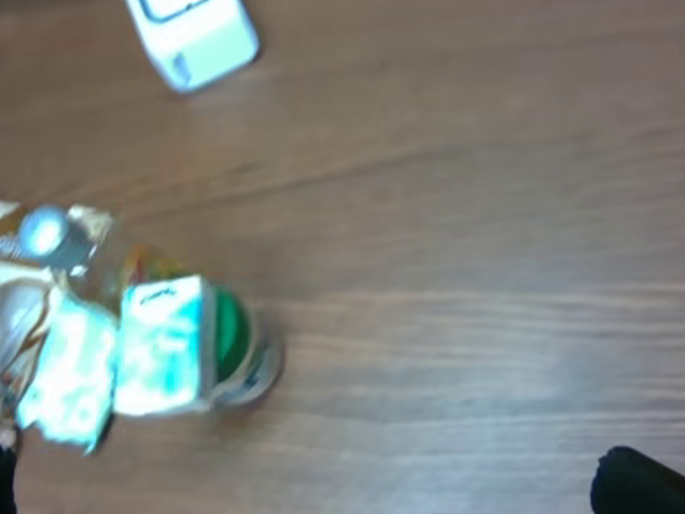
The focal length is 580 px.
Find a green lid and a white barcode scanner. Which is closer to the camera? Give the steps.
Green lid: at (235, 335), depth ≈ 34.6 cm
White barcode scanner: at (184, 0), depth ≈ 49.7 cm
Depths: 34.6 < 49.7
Closer to the camera: green lid
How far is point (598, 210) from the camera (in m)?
0.390
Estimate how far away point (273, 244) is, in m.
0.455
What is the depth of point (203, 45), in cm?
50.7
